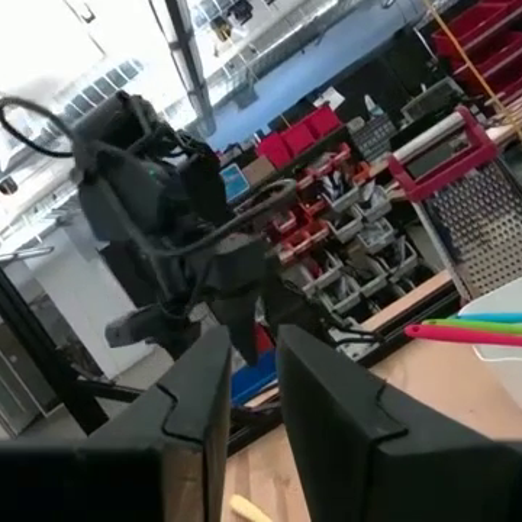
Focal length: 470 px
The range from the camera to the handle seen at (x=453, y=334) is 0.442 meters.
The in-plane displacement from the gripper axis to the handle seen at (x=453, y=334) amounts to 0.224 meters to the right and 0.161 meters down.
